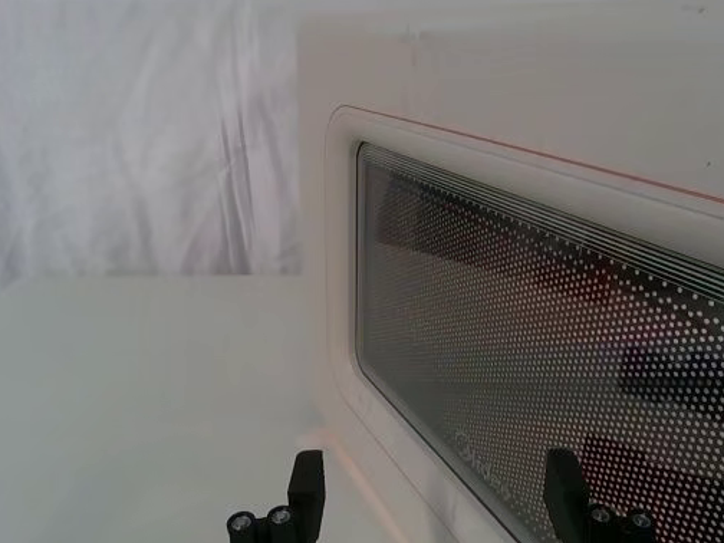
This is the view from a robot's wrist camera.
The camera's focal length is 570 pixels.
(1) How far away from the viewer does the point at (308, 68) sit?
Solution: 30.1cm
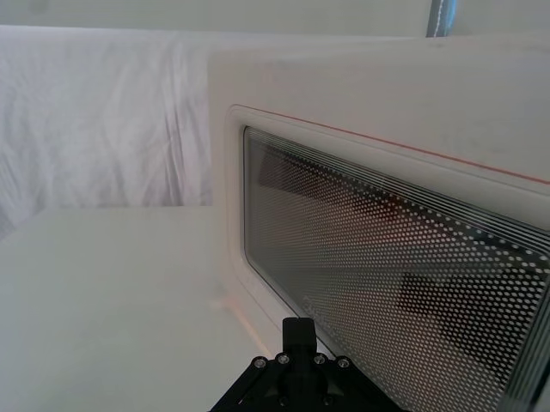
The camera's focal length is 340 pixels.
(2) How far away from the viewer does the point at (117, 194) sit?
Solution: 69.0cm
